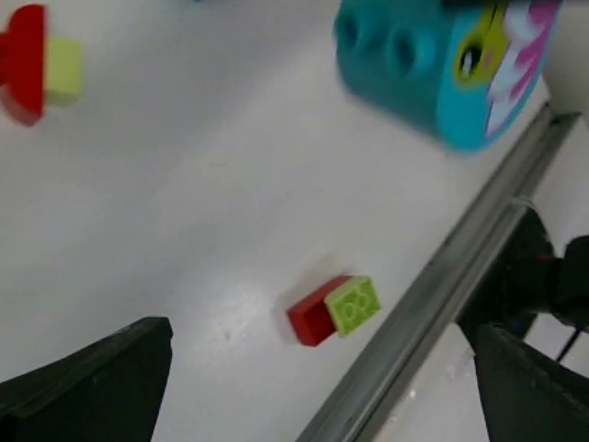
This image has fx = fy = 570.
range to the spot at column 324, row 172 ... 49 centimetres.
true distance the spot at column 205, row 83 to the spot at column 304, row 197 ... 12 centimetres.
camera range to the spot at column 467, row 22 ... 12 centimetres.
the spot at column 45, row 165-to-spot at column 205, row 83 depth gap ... 7 centimetres.
